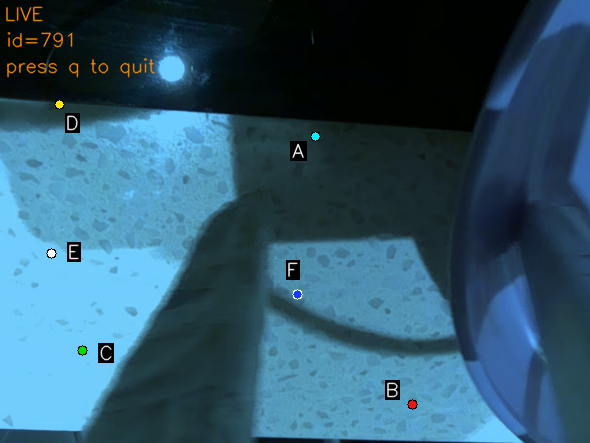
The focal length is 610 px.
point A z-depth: 5.3 inches
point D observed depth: 5.2 inches
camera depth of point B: 6.8 inches
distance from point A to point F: 1.7 inches
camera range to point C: 6.5 inches
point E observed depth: 5.9 inches
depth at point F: 6.1 inches
